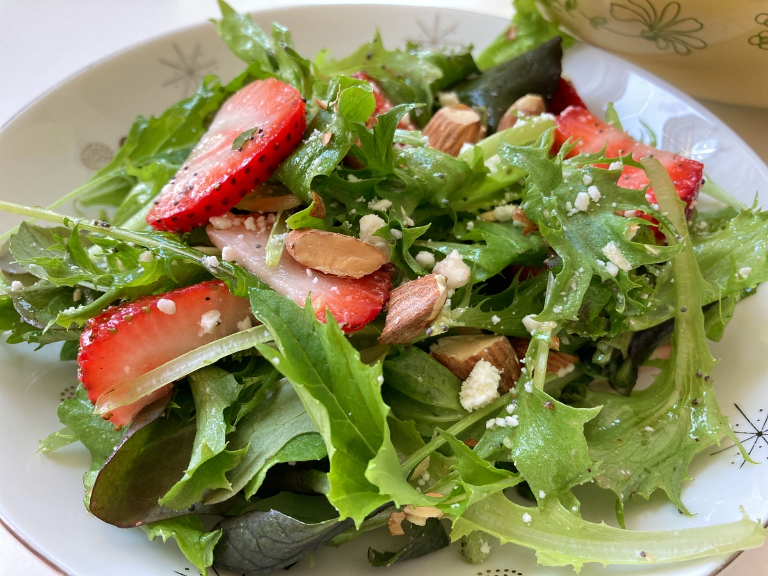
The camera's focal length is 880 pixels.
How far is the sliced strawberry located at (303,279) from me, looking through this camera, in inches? 6.8 inches or so.
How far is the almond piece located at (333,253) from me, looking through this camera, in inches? 6.7 inches or so.
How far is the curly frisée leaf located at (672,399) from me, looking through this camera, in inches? 6.9 inches or so.
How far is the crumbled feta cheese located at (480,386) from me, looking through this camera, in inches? 6.6 inches or so.
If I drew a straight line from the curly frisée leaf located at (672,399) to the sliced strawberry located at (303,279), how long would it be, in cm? I'd say 7.7 centimetres.
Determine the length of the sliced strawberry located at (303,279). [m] Probably 0.038 metres.
